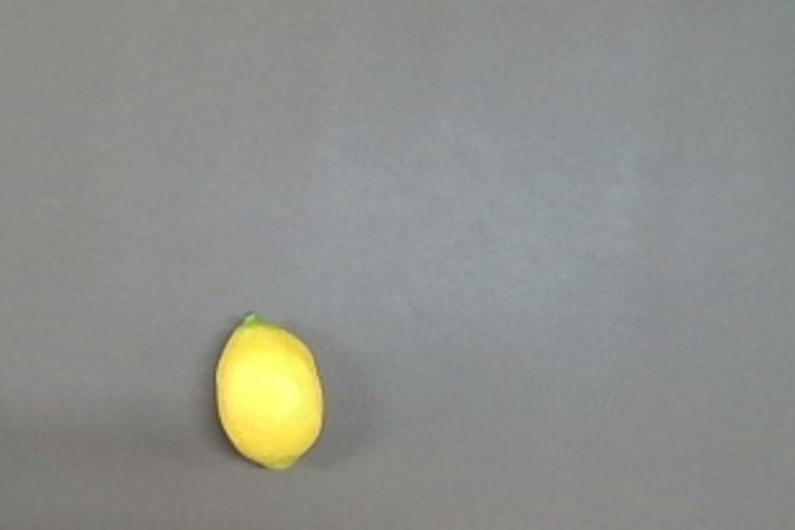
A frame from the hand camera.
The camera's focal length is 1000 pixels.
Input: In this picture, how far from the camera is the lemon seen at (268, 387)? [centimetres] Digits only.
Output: 56
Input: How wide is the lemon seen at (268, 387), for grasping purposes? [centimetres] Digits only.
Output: 6
